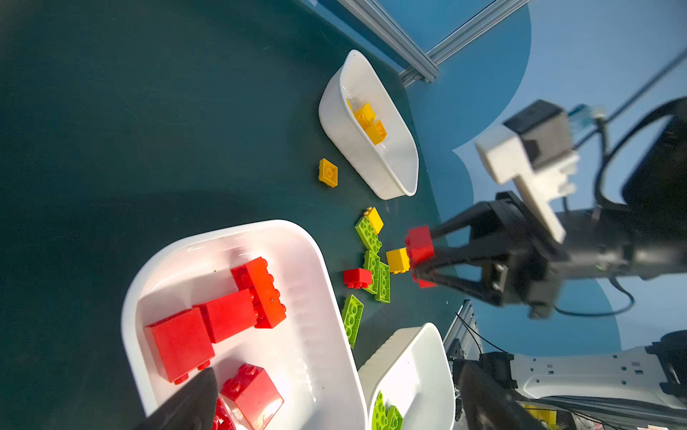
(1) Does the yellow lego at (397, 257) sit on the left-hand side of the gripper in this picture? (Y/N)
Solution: N
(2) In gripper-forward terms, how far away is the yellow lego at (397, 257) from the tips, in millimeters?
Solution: Around 332 millimeters
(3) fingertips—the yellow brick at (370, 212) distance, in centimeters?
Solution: Around 35 centimeters
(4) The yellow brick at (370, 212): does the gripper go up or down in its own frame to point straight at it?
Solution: Down
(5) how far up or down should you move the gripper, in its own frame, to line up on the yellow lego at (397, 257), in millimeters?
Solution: Down: 160 millimeters
